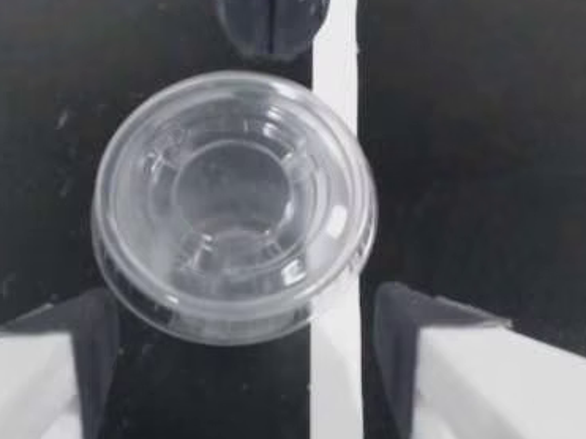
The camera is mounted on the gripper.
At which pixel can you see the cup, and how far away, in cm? (x=234, y=206), 17cm
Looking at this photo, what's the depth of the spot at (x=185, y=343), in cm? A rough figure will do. The camera is 18cm from the spot at (x=185, y=343).
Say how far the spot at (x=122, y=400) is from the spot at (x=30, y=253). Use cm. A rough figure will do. Approximately 3cm.
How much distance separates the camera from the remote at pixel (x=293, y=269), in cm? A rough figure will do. I'd need a view that shows the remote, and this one doesn't.
